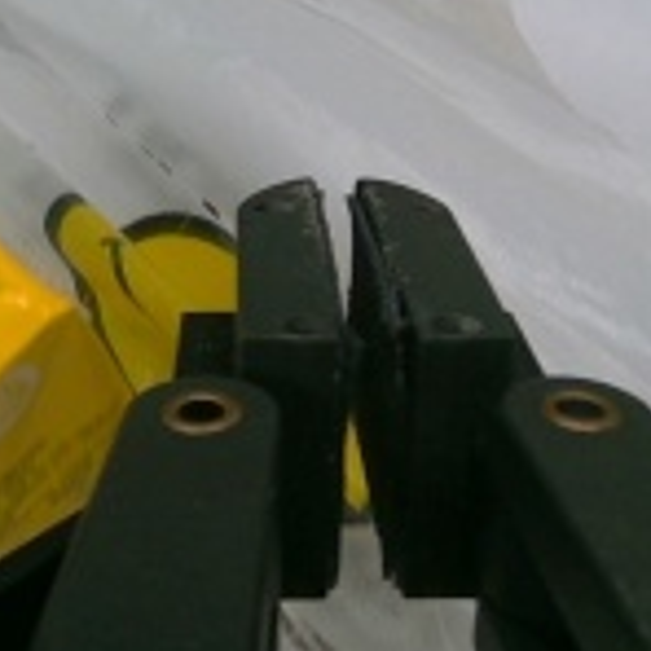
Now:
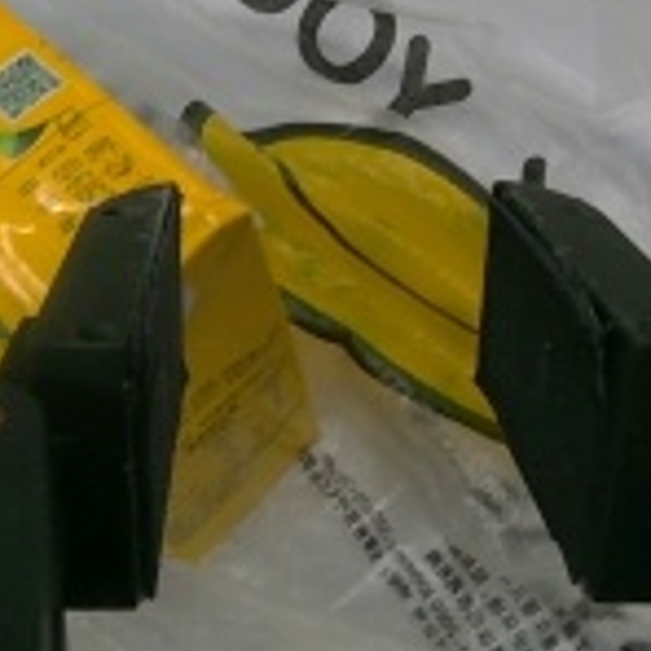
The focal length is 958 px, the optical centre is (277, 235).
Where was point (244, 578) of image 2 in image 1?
hidden
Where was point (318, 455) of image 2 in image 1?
hidden
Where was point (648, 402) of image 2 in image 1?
on the gripper
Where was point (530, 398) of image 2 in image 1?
on the gripper
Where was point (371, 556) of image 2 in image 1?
hidden
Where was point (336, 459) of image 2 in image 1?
hidden
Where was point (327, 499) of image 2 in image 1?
hidden
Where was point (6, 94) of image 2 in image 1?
out of view
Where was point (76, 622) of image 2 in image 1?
out of view
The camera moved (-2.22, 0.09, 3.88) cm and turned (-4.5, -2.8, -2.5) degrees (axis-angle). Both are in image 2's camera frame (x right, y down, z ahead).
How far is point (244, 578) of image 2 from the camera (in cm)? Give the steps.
Match in image 1: hidden, so can't triangulate
Estimated depth ≈ 20.1 cm
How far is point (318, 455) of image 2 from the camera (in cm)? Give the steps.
Match in image 1: hidden, so can't triangulate
Estimated depth ≈ 21.3 cm
